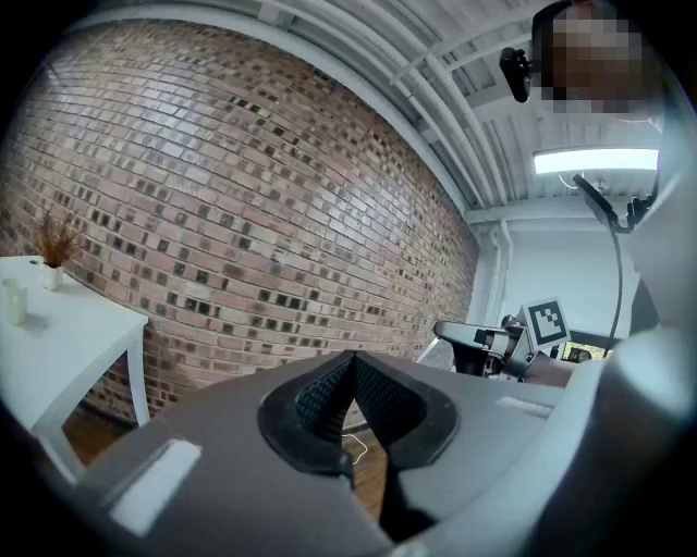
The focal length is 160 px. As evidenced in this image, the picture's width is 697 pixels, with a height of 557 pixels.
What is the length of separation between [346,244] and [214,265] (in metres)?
0.620

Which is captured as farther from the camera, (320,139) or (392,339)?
(392,339)

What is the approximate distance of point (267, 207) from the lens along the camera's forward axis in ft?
2.043

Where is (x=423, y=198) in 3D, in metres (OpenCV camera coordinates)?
(0.602, -0.638, 1.229)

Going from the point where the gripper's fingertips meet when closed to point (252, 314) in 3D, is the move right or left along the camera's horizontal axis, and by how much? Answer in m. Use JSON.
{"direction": "left", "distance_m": 0.426}

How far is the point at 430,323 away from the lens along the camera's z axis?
1.475 meters

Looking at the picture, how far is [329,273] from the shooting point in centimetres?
81.8

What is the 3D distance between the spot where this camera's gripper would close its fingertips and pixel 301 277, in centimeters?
67.2

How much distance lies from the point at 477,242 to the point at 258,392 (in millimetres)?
2998

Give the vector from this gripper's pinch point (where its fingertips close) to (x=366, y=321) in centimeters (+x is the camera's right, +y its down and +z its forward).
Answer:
(9.0, 23.3, 87.8)

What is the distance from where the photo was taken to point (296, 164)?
66.5 centimetres

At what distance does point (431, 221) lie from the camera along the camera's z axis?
4.330 feet

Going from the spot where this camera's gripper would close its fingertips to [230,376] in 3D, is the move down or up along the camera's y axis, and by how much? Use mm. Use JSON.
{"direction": "down", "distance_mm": 410}

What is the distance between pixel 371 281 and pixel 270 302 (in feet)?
1.886

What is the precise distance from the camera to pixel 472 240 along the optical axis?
2.014m

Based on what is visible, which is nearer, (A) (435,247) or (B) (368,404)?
(B) (368,404)

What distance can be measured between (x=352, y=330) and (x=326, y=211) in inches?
26.32

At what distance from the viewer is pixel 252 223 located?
598 mm

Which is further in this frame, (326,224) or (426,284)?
(426,284)

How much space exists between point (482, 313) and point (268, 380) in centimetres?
288.8

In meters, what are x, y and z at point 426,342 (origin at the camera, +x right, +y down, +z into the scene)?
(0.747, 0.662, 1.472)

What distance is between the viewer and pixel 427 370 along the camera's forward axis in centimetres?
7.9

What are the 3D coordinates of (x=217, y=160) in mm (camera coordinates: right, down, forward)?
(-541, -468, 476)

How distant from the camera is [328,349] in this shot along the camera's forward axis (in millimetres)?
853

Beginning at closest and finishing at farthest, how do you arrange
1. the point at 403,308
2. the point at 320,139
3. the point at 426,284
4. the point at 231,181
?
the point at 231,181 → the point at 320,139 → the point at 403,308 → the point at 426,284

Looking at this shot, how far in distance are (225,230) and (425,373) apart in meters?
0.743

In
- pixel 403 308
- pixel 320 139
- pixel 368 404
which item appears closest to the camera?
pixel 368 404
